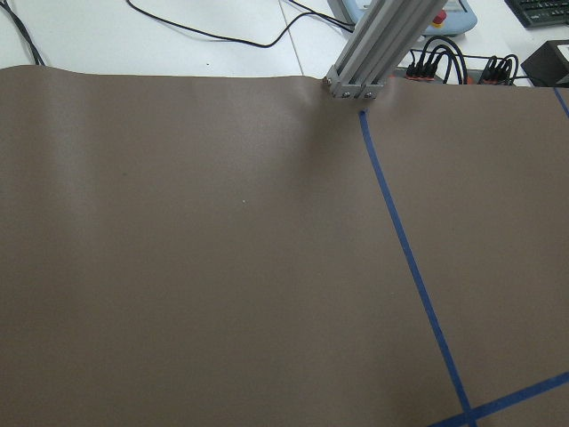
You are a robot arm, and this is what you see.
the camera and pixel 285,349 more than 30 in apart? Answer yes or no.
No.
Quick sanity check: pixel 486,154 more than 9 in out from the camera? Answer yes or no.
Yes.
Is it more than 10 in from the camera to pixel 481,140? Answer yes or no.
Yes.
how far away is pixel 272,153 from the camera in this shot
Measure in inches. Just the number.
17.6
